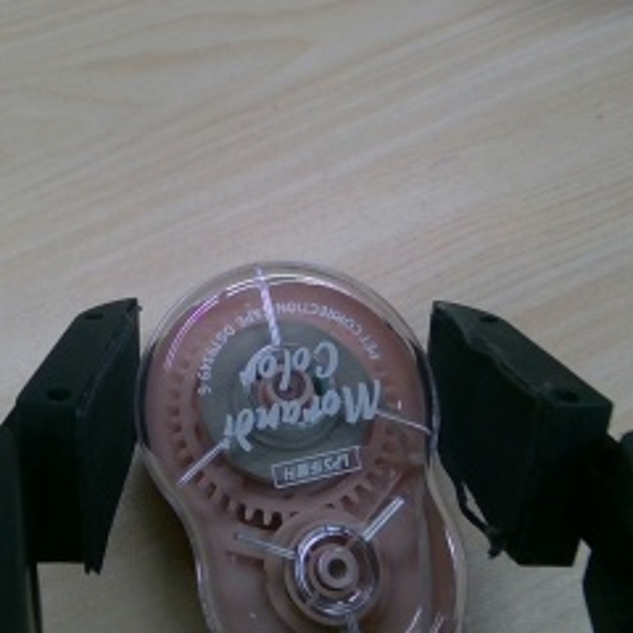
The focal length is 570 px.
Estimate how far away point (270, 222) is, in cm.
14.1
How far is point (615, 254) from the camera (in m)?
0.135
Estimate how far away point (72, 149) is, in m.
0.155
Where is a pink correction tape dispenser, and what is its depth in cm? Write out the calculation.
Position in the image: (288, 428)
Edge pixels: (159, 482), (434, 433)
Span in pixels = sqrt((434 - 159)**2 + (482 - 433)**2) = 279 px
Actual span ~ 4.1 cm
Distance from the camera = focal length * actual span / span in pixels = 570 * 4.1 / 279 = 8.4 cm
